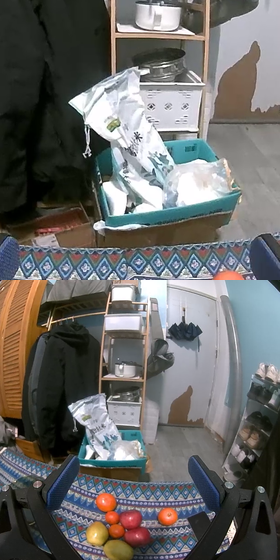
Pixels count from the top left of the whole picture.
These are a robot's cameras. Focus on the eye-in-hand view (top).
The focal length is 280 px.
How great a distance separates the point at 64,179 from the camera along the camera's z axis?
29.74 inches

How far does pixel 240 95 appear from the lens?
1787mm

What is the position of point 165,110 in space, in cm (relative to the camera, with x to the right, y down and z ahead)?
(7.9, -9.2, 86.6)

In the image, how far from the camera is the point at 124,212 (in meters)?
0.672

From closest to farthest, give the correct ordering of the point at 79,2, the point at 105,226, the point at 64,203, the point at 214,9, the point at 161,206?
the point at 105,226
the point at 161,206
the point at 79,2
the point at 214,9
the point at 64,203

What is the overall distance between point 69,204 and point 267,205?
858 mm

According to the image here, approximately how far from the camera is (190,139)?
0.887 m

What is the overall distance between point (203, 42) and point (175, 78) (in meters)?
0.174

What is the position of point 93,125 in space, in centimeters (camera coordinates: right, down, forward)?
(-10.2, -3.3, 60.8)

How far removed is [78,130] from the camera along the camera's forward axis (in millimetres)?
681

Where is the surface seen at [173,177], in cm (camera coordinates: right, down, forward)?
(8.5, 9.6, 70.4)

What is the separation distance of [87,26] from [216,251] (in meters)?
0.688

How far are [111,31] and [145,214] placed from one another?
0.513 metres

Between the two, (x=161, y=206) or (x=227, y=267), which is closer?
(x=227, y=267)

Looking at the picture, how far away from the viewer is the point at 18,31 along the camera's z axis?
1.772 ft

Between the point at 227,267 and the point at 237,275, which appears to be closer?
the point at 237,275

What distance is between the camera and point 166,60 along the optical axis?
3.055ft

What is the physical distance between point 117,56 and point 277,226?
962mm

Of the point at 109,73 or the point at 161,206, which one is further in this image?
the point at 109,73

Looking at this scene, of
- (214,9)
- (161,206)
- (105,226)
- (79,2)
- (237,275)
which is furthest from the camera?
(214,9)

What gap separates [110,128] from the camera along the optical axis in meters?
0.627

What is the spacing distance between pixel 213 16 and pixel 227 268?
766 mm

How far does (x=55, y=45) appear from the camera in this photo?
60.7cm
